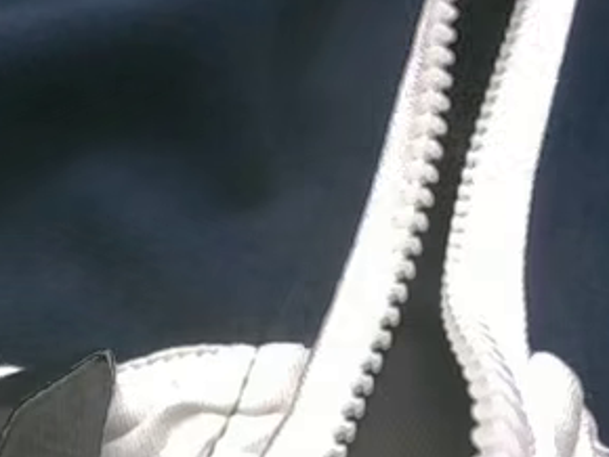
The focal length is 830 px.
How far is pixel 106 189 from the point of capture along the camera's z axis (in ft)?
0.37

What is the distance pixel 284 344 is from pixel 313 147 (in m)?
0.03

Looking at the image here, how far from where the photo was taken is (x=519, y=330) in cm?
9.5

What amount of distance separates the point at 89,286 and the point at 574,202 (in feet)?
0.21

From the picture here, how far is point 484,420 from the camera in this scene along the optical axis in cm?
8.6

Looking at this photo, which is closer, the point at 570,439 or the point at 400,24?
the point at 570,439

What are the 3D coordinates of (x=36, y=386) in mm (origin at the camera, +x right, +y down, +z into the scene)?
(-27, 16, 81)

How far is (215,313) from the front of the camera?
10.7 centimetres

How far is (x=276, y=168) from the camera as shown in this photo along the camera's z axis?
0.384 ft

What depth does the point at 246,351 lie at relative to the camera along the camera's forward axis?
0.333 ft

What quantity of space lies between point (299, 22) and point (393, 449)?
0.06 m

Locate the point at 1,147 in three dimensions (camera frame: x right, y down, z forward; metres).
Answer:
(-0.042, -0.011, 0.115)

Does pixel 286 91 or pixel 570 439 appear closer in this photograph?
pixel 570 439

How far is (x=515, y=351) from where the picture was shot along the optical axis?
0.306 feet

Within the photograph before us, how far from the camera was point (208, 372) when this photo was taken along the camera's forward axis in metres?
0.10

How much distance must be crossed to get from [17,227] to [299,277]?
0.04 metres

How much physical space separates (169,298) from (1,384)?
0.03 metres

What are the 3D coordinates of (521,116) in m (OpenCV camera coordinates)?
(0.029, -0.015, 0.112)

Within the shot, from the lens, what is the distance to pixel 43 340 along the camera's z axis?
10.4cm
